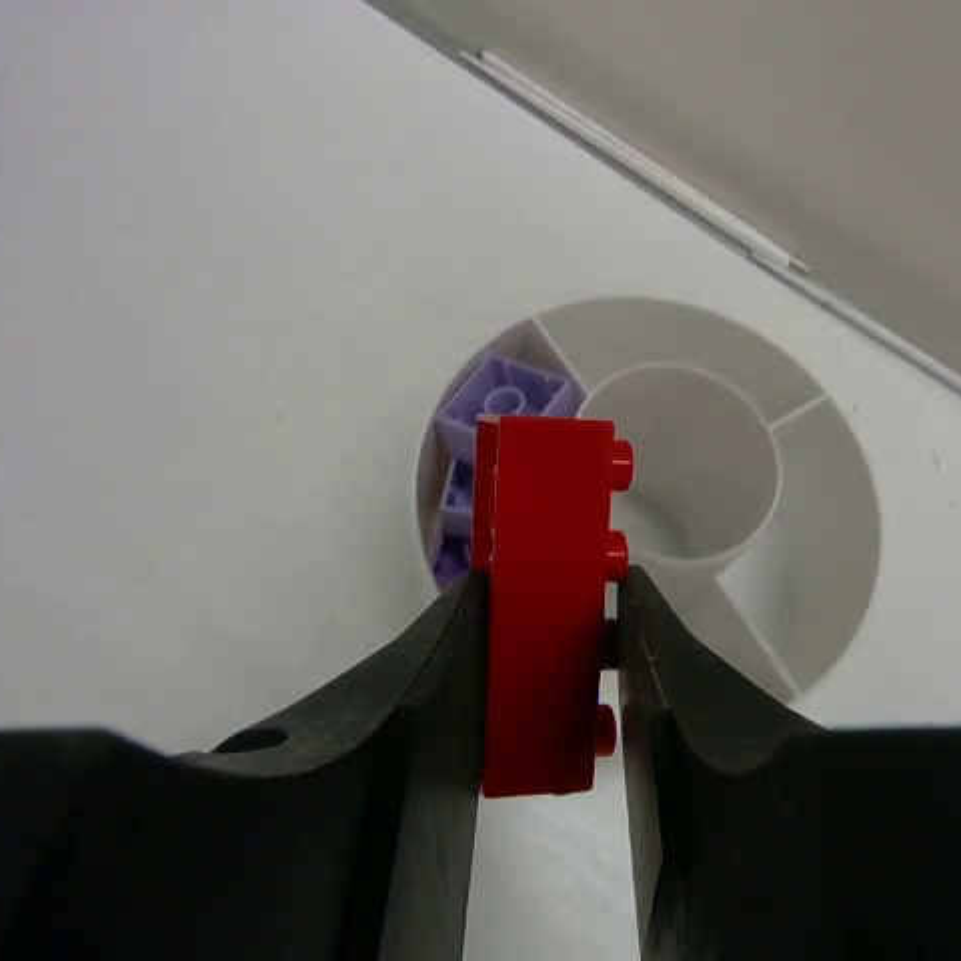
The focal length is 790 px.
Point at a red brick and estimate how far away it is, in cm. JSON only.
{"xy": [539, 541], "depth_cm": 13.1}
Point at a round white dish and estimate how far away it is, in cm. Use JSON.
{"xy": [835, 527], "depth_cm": 26.3}
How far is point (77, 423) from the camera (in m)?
0.32
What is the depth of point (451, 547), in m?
0.24
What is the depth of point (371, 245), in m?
0.38
